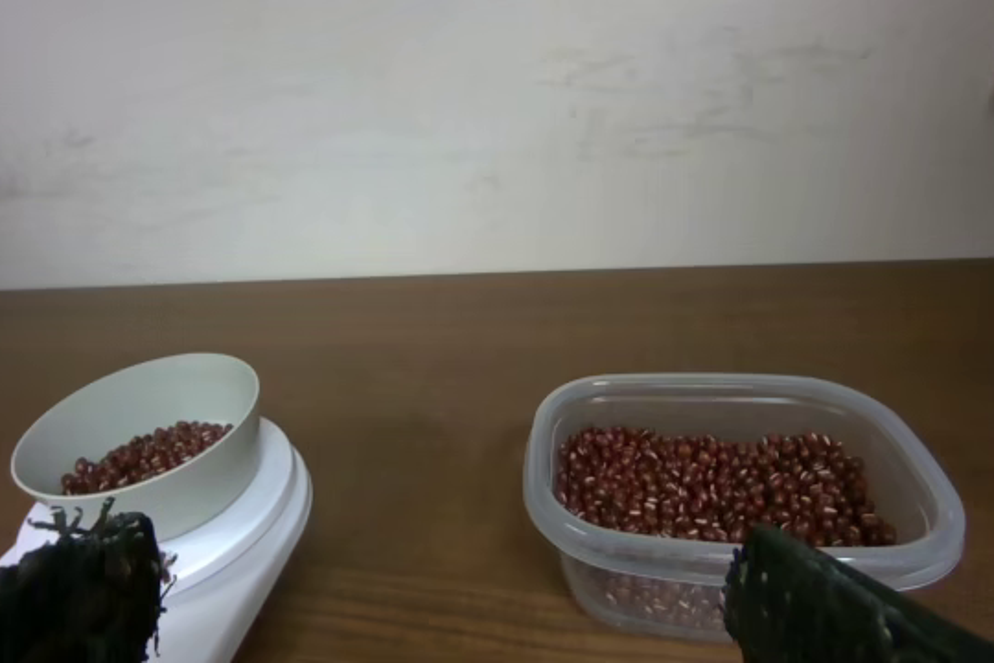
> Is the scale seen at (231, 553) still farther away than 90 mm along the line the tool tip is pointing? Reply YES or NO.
YES
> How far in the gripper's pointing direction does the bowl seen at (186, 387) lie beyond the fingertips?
24.2 cm
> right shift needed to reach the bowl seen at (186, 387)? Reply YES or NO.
NO
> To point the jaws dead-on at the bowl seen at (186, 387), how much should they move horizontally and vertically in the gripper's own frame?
16.3 cm left / 11.0 cm down
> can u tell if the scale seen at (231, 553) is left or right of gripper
left
